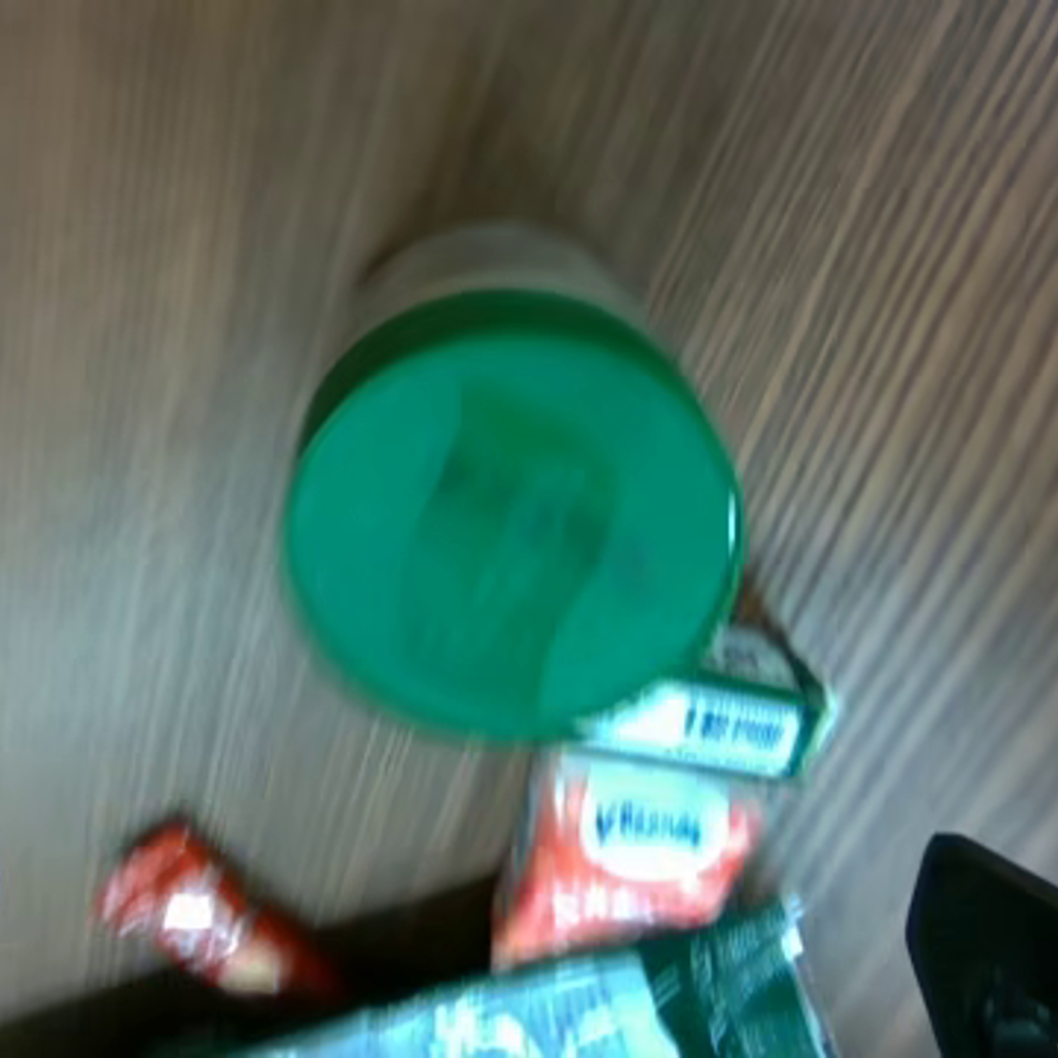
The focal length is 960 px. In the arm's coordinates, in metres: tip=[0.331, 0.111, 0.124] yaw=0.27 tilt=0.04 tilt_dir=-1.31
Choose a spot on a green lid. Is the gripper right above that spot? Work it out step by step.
Green lid: pixel (515, 504)
Going straight down, the gripper lands at: (454, 617)
Offset right in the image: about 0.008 m
Offset up in the image: about 0.018 m
Image right, in the arm's axes = (cos(yaw), sin(yaw)) = (cos(0.27), sin(0.27)) = (0.964, 0.267)
Image up, in the arm's axes = (-sin(yaw), cos(yaw)) = (-0.267, 0.964)
Move = offset right * image right + offset up * image up = 0.008 * (0.964, 0.267) + 0.018 * (-0.267, 0.964) = (0.003, 0.019) m
Target = tip + move = (0.331, 0.111) + (0.003, 0.019) = (0.334, 0.130) m
Length of the move = sqrt(0.003^2 + 0.019^2) = 0.019 m
Lined up (within 0.02 m)? 0.019 < 0.02, so yes
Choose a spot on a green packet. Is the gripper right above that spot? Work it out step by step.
Green packet: pixel (692, 994)
Going straight down, the gripper lands at: (454, 617)
Offset right in the image: about 0.062 m
Offset up in the image: about -0.148 m
Image right, in the arm's axes = (cos(yaw), sin(yaw)) = (cos(0.27), sin(0.27)) = (0.964, 0.267)
Image up, in the arm's axes = (-sin(yaw), cos(yaw)) = (-0.267, 0.964)
Move = offset right * image right + offset up * image up = 0.062 * (0.964, 0.267) + (-0.148) * (-0.267, 0.964) = (0.099, -0.126) m
Target = tip + move = (0.331, 0.111) + (0.099, -0.126) = (0.430, -0.015) m
Length of the move = sqrt(0.099^2 + (-0.126)^2) = 0.160 m
Lined up (within 0.02 m)? 0.160 >= 0.02, so no
